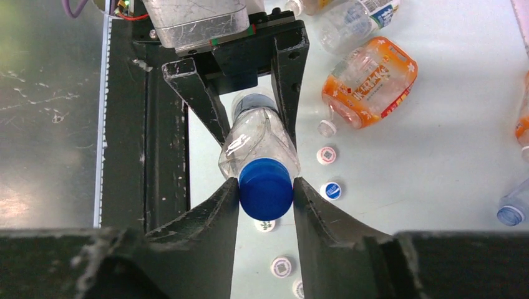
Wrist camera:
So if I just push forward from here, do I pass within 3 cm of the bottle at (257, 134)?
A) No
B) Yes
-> B
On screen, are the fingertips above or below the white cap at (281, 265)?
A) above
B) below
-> A
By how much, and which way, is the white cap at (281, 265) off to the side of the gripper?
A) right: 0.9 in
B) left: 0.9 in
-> A
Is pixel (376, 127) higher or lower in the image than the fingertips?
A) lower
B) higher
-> B
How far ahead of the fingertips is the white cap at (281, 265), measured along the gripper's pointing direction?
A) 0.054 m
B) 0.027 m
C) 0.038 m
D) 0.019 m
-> C
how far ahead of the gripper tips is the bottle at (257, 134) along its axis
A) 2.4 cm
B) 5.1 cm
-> B
